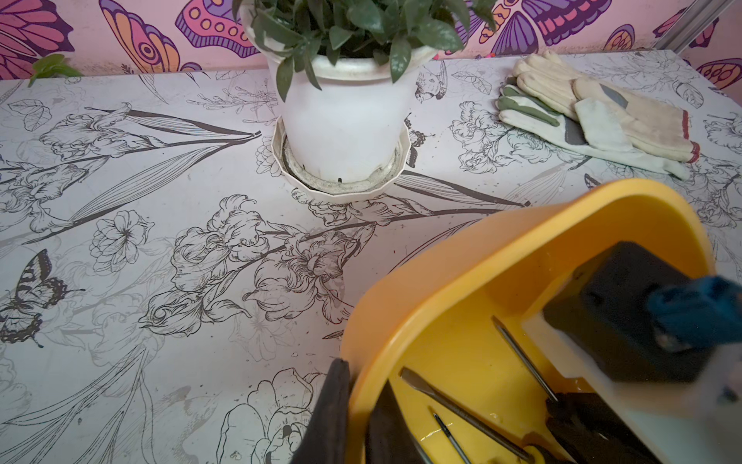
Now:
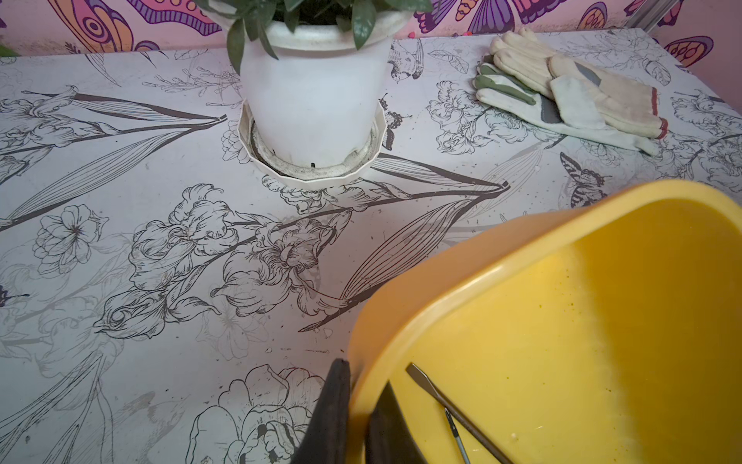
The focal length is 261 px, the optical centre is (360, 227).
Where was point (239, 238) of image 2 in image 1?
[269, 246]
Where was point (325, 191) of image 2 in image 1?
[350, 205]
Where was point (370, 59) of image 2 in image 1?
[400, 86]
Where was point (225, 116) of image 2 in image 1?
[259, 132]
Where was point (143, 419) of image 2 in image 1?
[179, 411]
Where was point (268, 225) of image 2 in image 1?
[297, 235]
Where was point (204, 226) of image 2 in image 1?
[238, 234]
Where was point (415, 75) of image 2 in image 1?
[438, 96]
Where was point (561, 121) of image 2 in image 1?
[586, 142]
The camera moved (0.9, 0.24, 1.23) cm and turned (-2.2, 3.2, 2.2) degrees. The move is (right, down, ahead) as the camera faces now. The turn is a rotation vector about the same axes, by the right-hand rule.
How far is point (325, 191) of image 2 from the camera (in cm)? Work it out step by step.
Match in image 1: (350, 205)
Lens distortion: small
Without the rotation = (350, 205) rotated by (2.2, -3.2, -2.2) degrees = (334, 195)
Disparity in x = 334 - 325 = 9 px, too small to triangulate
Depth by eye ≈ 27.7 cm
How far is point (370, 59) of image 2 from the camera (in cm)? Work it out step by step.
Match in image 1: (400, 86)
Lens distortion: small, but non-square pixels can throw off triangulation
Depth by eye ≈ 19.8 cm
